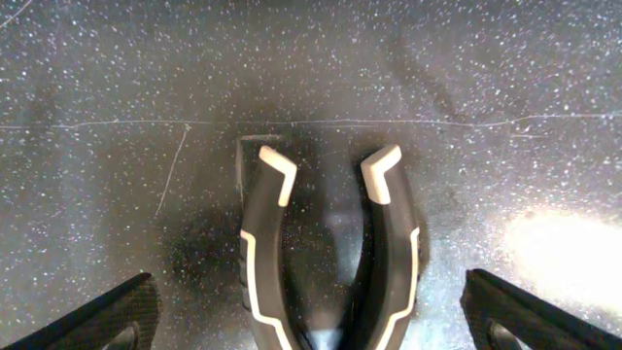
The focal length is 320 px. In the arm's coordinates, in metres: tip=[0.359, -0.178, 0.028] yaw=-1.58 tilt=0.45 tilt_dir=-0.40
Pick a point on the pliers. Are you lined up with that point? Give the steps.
Pliers: at (383, 320)
Spot straight below the gripper: (300, 276)
Gap right in the picture: about 0.024 m
Gap up in the picture: about -0.010 m
Picture right, in the arm's axes = (cos(yaw), sin(yaw)) = (cos(-1.58), sin(-1.58)) = (-0.009, -1.000)
Picture up, in the arm's axes = (-sin(yaw), cos(yaw)) = (1.000, -0.009)
Move = gap right * picture right + gap up * picture up = 0.024 * (-0.009, -1.000) + (-0.010) * (1.000, -0.009) = (-0.010, -0.024) m
Goal = tip + move = (0.359, -0.178) + (-0.010, -0.024) = (0.349, -0.202) m
Distance to move = sqrt((-0.010)^2 + (-0.024)^2) = 0.026 m
Lined up (within 0.02 m)? 0.026 >= 0.02, so no
